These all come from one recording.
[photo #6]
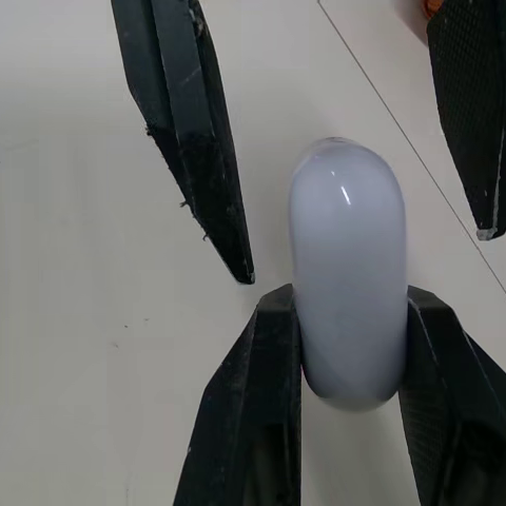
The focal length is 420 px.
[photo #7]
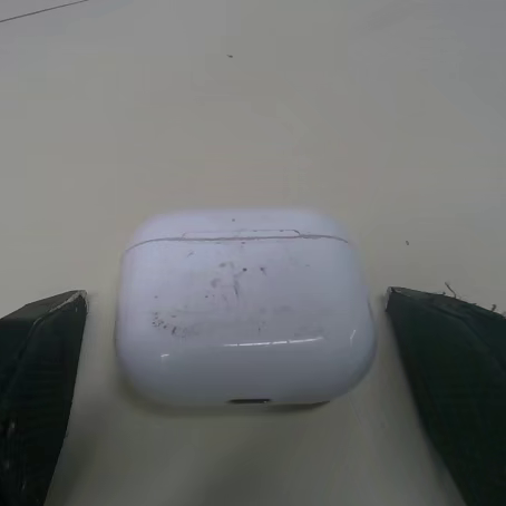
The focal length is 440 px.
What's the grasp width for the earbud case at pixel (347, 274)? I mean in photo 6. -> Roughly 21 millimetres.
